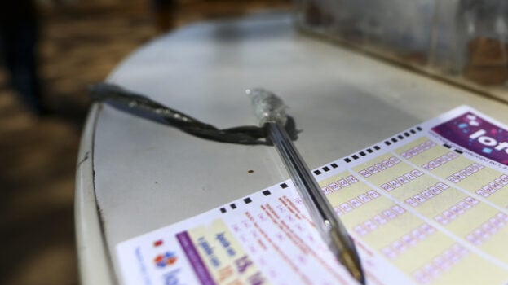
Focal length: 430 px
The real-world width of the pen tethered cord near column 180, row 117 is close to 1 centimeter.
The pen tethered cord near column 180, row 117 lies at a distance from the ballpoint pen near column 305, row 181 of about 12 centimeters.
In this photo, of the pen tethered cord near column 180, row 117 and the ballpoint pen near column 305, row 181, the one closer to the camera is the ballpoint pen.
